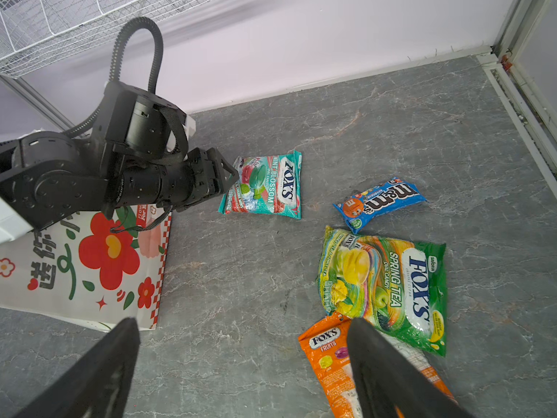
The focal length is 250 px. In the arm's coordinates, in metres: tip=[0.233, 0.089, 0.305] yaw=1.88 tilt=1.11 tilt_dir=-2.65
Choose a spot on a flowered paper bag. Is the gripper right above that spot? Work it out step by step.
Flowered paper bag: pixel (78, 269)
Going straight down, the gripper lands at: (315, 361)
Gap right in the picture: about -0.262 m
Gap up in the picture: about 0.090 m
Picture right, in the arm's axes = (cos(yaw), sin(yaw)) = (cos(1.88), sin(1.88)) = (-0.304, 0.953)
Picture up, in the arm's axes = (-sin(yaw), cos(yaw)) = (-0.953, -0.304)
Move = gap right * picture right + gap up * picture up = -0.262 * (-0.304, 0.953) + 0.090 * (-0.953, -0.304) = (-0.006, -0.277) m
New position = tip + move = (0.233, 0.089) + (-0.006, -0.277) = (0.227, -0.188) m
Length of the move = sqrt((-0.006)^2 + (-0.277)^2) = 0.277 m
Lined up (within 0.02 m)? 0.277 >= 0.02, so no
